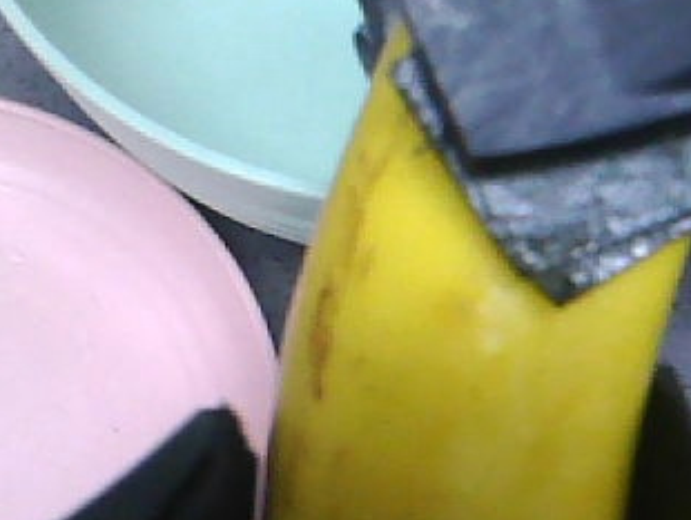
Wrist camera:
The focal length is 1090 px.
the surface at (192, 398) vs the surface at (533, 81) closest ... The surface at (533, 81)
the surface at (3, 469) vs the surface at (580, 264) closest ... The surface at (580, 264)
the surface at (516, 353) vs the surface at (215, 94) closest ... The surface at (516, 353)
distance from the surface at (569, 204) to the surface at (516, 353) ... 0.6 in
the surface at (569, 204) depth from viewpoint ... 3.9 in
